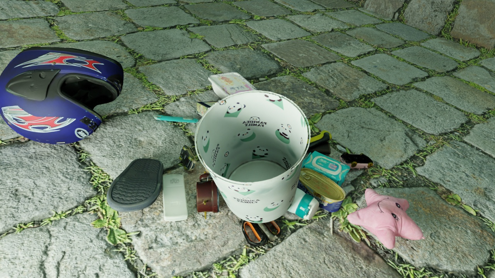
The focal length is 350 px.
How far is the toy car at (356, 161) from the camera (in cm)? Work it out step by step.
Edge pixels: (340, 159), (373, 162)
Real span ≈ 10.4 cm
Span in the image = √((373 - 340)² + (162 - 159)²) = 33 px
Distance from the camera = focal length · real span / span in the image = 350 · 10.4 / 33 = 110.3 cm
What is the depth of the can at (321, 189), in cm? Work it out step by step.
Edge pixels: (299, 174), (341, 204)
Real span ≈ 14.1 cm
Span in the image = √((341 - 299)² + (204 - 174)²) = 52 px
Distance from the camera = focal length · real span / span in the image = 350 · 14.1 / 52 = 94.9 cm
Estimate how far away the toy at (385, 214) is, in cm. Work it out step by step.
Edge pixels: (364, 197), (423, 238)
Real span ≈ 18.3 cm
Span in the image = √((423 - 364)² + (238 - 197)²) = 72 px
Distance from the camera = focal length · real span / span in the image = 350 · 18.3 / 72 = 89.0 cm
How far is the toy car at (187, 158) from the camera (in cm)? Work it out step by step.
Edge pixels: (182, 147), (193, 169)
Real span ≈ 7.0 cm
Span in the image = √((193 - 182)² + (169 - 147)²) = 25 px
Distance from the camera = focal length · real span / span in the image = 350 · 7.0 / 25 = 98.0 cm
